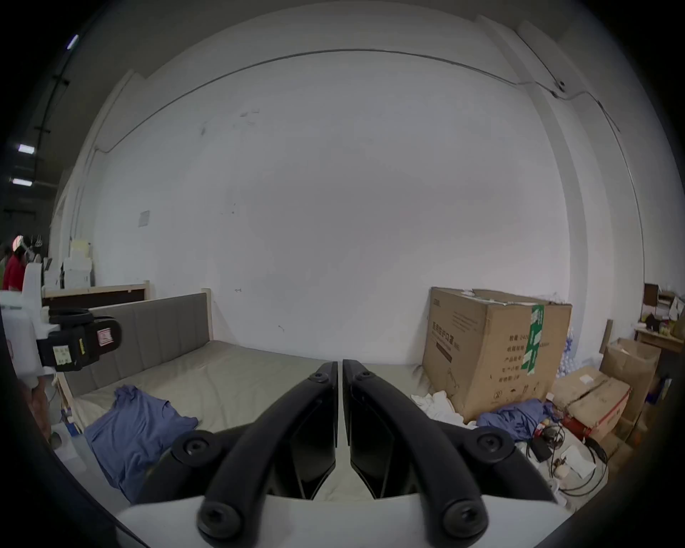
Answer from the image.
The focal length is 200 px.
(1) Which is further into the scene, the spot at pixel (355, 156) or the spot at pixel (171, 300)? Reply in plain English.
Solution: That would be the spot at pixel (355, 156).
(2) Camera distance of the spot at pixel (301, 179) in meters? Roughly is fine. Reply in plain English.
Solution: Somewhere near 1.21 meters.
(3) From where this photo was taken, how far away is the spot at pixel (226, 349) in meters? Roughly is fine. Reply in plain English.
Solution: Roughly 1.16 meters from the viewpoint.
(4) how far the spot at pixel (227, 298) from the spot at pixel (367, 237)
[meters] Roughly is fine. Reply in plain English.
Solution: ~1.04 meters
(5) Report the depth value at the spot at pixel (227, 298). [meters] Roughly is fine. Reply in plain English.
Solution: I'd estimate 1.29 meters.
